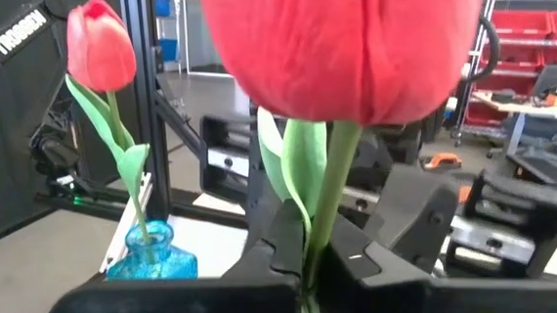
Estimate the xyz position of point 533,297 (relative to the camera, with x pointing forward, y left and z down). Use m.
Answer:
(0.035, -0.028, 0.016)

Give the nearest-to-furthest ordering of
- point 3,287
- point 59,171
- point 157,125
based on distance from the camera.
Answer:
point 157,125 → point 59,171 → point 3,287

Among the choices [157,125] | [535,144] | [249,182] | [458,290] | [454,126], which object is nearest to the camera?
[458,290]

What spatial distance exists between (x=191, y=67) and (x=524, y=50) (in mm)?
4005

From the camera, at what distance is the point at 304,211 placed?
9.0cm

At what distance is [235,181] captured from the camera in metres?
0.196

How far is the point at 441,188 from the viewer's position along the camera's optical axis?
0.133 m

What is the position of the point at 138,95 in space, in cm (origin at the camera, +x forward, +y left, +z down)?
(46.0, 20.5, -8.9)

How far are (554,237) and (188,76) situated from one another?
16.158 ft

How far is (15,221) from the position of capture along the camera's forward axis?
191.4 cm

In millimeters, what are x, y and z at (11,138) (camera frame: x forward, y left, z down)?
(1833, 1568, -106)

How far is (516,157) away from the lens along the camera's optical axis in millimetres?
1995

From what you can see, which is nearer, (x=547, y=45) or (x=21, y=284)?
(x=21, y=284)

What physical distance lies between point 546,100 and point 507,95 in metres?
0.255

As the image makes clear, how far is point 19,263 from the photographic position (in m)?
1.656

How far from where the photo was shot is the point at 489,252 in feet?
0.483

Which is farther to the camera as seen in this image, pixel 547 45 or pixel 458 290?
pixel 547 45

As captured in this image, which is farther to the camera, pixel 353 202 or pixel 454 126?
pixel 454 126

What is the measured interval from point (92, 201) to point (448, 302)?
68.4cm

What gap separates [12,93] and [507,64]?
4126 millimetres

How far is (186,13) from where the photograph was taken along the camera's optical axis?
14.147 feet

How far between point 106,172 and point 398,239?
9.170 ft

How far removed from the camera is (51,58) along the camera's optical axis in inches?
78.68
